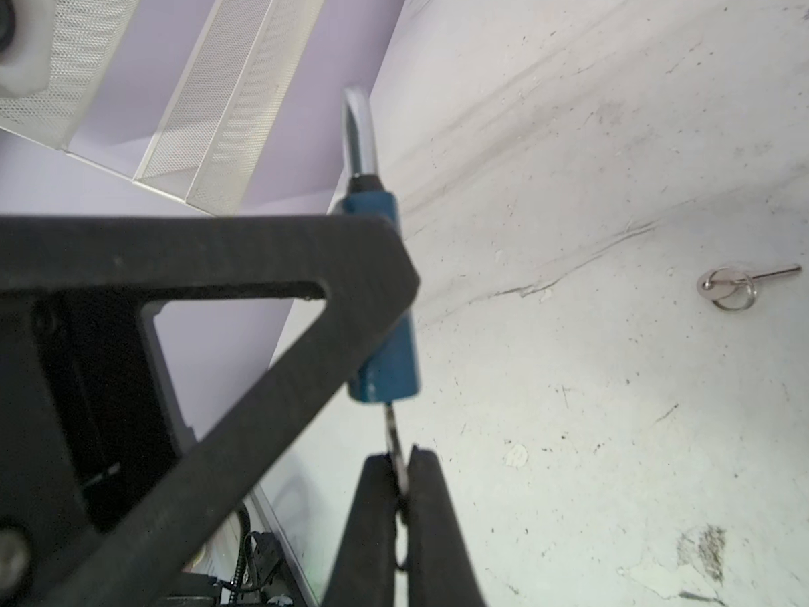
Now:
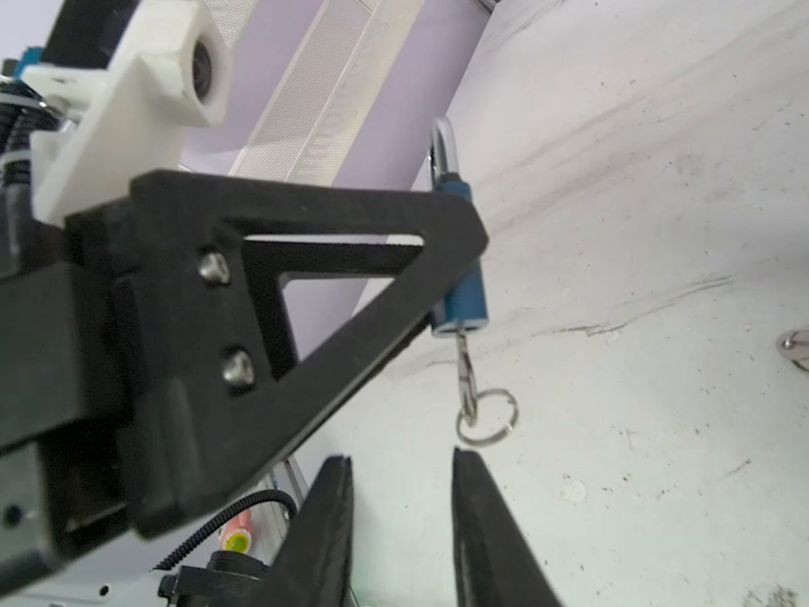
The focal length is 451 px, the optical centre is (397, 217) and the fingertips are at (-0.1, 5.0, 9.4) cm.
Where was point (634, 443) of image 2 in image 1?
[569, 400]
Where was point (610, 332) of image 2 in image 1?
[542, 291]
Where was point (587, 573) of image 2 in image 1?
[532, 537]
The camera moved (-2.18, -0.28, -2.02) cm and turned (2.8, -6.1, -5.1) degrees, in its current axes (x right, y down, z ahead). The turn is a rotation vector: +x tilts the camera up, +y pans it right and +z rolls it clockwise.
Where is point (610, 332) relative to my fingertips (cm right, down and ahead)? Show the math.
In image 1: (542, 291)
Lens distortion: small
Corrected for the turn = (542, 291) rotated by (-2.8, 6.1, 5.1) degrees = (590, 333)
Shift in x = 590 - 610 = -20 px
Pixels from centre = 590 - 397 = 193 px
Depth = (focal length × move right - pixels from centre × move ahead) / shift = (451 × (-2.18) - 193 × (-2.02)) / (-20) = (-983.18 - (-389.86)) / (-20) = -593.32 / (-20) = 29.7 cm
Right of the camera ≈ 14.0 cm
Down from the camera ≈ 7.1 cm
From the fingertips = (right, down, depth) - fingertips = (14.0, 7.1, 29.7) - (-0.1, 5.0, 9.4) = (14.1, 2.1, 20.3) cm
If I closed now, would that point be between the fingertips? no
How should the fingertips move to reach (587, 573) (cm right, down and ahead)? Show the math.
In image 1: (532, 537)
Lens distortion: small
Corrected for the turn = (532, 537) rotated by (-2.8, 6.1, 5.1) degrees = (560, 598)
Shift in x = 560 - 587 = -27 px
Pixels from centre = 560 - 397 = 163 px
Depth = (focal length × move right - pixels from centre × move ahead) / shift = (451 × (-2.18) - 163 × (-2.02)) / (-27) = (-983.18 - (-329.26)) / (-27) = -653.92 / (-27) = 24.2 cm
Right of the camera ≈ 10.2 cm
Down from the camera ≈ 17.9 cm
From the fingertips = (right, down, depth) - fingertips = (10.2, 17.9, 24.2) - (-0.1, 5.0, 9.4) = (10.3, 12.9, 14.8) cm
If I closed now, would that point be between the fingertips? no
